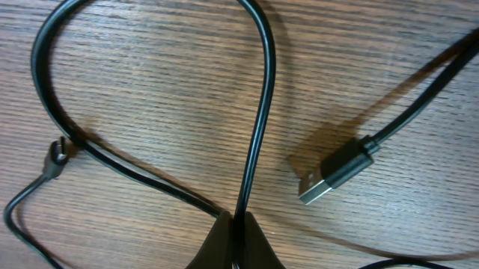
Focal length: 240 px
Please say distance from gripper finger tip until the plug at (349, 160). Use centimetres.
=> That's about 4.8 centimetres.
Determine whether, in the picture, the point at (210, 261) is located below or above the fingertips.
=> The point at (210, 261) appears below the fingertips in the picture.
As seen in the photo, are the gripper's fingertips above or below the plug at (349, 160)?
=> In the photo, the gripper's fingertips are below the plug at (349, 160).
